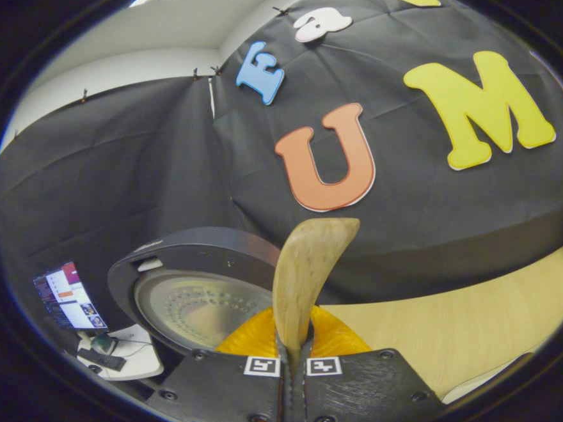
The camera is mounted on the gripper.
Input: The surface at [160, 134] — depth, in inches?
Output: 32.8
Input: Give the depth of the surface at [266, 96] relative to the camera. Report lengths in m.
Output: 0.742
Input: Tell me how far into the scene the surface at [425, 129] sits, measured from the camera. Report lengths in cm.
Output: 40.2
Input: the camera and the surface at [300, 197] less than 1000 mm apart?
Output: Yes
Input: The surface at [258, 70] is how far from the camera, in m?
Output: 0.730
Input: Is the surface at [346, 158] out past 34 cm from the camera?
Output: Yes
